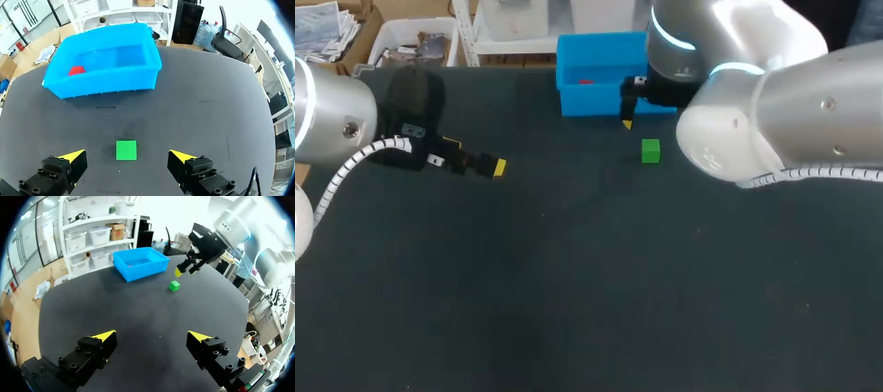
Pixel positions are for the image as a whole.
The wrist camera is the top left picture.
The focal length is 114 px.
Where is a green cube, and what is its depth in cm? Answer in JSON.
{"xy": [127, 149], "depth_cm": 15.7}
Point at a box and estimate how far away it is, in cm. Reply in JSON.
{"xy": [104, 76], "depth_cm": 17.5}
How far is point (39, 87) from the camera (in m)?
0.257
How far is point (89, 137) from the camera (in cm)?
19.5
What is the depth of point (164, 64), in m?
0.248
